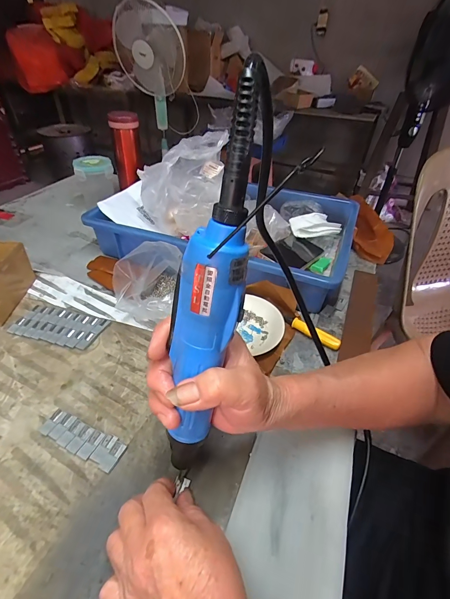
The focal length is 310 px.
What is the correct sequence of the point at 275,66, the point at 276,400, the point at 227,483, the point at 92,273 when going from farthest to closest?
the point at 275,66
the point at 92,273
the point at 227,483
the point at 276,400

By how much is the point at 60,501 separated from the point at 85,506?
2.4 cm

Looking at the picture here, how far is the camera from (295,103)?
1862 mm

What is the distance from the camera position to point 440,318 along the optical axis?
87.6 cm

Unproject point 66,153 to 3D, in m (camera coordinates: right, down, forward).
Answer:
(-1.248, -1.151, 2.457)

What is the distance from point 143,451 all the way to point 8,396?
0.589ft

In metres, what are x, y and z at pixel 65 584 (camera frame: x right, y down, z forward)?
(-0.123, 0.221, 0.241)

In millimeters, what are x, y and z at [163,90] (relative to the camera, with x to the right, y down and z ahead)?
(-393, -1341, 1991)

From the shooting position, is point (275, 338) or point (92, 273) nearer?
point (275, 338)

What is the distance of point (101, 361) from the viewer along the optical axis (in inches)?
15.80

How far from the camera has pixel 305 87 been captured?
1760mm

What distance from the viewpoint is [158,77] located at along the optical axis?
1.906 metres

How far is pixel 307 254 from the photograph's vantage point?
0.596m

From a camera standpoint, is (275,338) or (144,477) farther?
(275,338)

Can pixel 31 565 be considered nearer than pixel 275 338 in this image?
Yes

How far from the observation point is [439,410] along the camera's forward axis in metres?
0.297

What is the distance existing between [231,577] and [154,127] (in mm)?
2592

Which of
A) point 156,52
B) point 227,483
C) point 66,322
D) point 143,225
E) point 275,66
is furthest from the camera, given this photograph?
point 275,66

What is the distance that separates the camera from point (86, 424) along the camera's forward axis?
334 mm

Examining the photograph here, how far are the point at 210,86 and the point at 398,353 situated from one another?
8.628 ft

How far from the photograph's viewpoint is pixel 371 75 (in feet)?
5.735

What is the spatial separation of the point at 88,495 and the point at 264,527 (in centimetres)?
16.1

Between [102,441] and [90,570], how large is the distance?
10.3 centimetres
